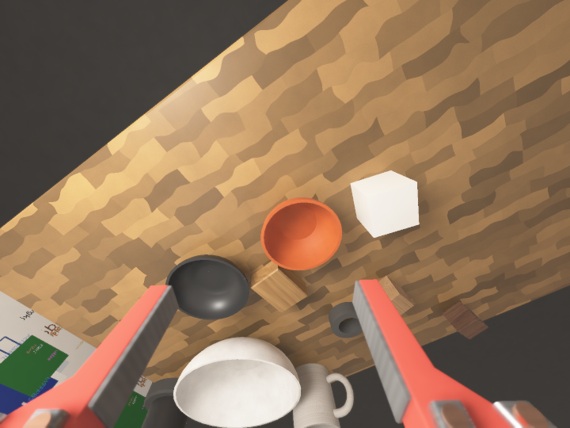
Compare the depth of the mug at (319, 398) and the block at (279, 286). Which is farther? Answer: mug
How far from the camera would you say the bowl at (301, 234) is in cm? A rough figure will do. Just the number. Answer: 25
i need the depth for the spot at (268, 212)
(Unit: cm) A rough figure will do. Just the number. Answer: 24
